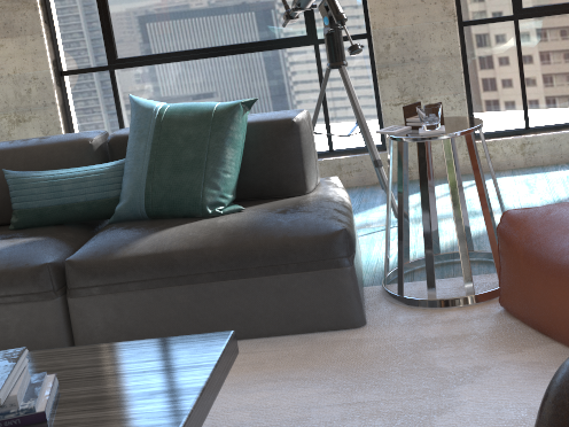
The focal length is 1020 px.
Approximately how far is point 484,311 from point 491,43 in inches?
89.4

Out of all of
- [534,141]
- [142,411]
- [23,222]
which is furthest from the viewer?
[534,141]

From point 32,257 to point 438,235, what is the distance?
154 cm

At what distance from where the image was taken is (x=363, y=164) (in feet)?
18.3

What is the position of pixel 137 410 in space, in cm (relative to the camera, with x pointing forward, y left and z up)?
(244, 33, -45)

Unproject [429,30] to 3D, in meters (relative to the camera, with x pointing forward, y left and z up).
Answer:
(5.32, -0.77, 0.97)

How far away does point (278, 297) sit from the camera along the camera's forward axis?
3.57m

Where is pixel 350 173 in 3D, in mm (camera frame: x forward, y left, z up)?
(5601, -363, 218)

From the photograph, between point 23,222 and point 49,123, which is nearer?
point 23,222

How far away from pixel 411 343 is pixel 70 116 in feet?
10.2

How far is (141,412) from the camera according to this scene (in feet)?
7.96

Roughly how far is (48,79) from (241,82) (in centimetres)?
106

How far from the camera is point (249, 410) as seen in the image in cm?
305

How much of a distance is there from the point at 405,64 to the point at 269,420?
2866 mm

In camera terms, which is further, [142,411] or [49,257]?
[49,257]

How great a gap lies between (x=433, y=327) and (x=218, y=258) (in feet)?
2.54

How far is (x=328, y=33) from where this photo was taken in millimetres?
4773

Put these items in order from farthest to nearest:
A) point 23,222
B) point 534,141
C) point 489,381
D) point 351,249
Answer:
point 534,141, point 23,222, point 351,249, point 489,381

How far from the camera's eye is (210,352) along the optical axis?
2.71m

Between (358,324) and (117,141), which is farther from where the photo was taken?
(117,141)

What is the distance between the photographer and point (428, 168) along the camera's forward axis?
3.94 meters

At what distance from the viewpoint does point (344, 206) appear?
3.90 m

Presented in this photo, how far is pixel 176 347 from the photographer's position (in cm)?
279
